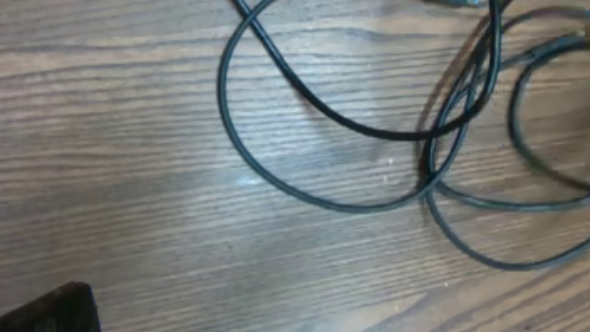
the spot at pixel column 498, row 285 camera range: 324 millimeters
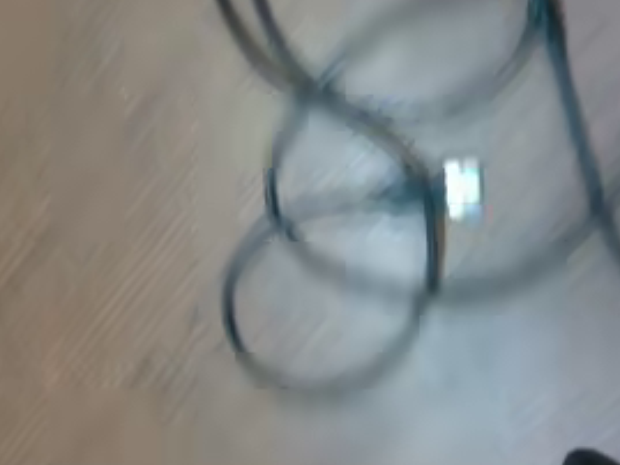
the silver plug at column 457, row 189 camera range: 329 millimeters
